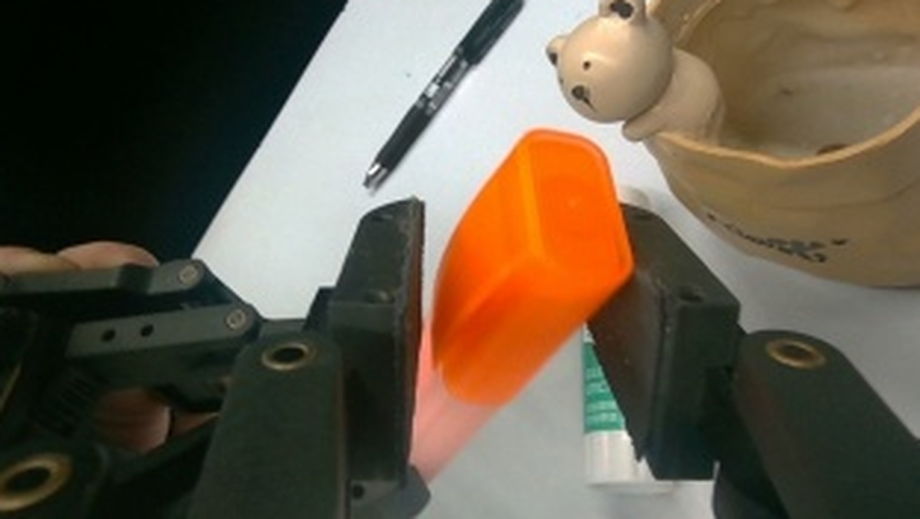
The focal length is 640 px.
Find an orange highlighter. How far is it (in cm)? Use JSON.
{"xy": [535, 266], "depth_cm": 7.9}
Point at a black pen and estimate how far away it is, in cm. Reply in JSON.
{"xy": [499, 13], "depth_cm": 34.0}
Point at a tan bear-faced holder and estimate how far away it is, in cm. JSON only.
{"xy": [838, 10], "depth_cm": 16.9}
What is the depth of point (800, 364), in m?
0.068
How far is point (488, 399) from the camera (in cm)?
9.9
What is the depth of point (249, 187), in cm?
47.7
